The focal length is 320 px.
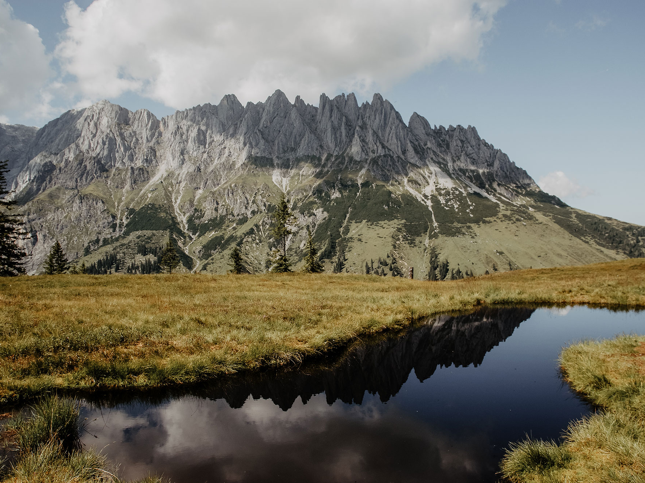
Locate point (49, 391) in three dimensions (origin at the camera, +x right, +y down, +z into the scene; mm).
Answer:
(-10358, 5729, 12292)

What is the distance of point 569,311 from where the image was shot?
3250 cm

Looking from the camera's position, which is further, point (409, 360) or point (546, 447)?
point (409, 360)

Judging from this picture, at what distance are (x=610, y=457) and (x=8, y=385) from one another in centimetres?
1930

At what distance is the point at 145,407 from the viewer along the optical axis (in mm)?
11993

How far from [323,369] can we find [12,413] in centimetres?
1184

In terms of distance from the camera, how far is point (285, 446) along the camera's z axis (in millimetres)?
9868

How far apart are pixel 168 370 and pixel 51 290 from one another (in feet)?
74.2

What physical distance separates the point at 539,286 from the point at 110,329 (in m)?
48.0

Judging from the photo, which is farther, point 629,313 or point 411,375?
point 629,313

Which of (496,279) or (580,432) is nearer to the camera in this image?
(580,432)

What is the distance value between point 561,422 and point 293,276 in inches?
1555

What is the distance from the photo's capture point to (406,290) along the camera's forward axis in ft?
131

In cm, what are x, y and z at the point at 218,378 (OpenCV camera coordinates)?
(-478, 636, 1486)

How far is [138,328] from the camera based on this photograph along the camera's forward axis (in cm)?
1821

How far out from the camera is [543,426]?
36.9 feet

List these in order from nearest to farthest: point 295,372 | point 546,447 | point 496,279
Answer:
point 546,447
point 295,372
point 496,279

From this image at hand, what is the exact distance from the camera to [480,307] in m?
34.5

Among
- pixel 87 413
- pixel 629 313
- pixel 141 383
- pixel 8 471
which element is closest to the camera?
pixel 8 471

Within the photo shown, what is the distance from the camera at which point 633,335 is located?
66.1ft

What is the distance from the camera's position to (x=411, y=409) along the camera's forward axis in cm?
1262

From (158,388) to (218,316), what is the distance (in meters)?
8.47

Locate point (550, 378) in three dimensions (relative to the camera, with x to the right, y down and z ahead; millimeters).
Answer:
(11252, 6792, 15853)
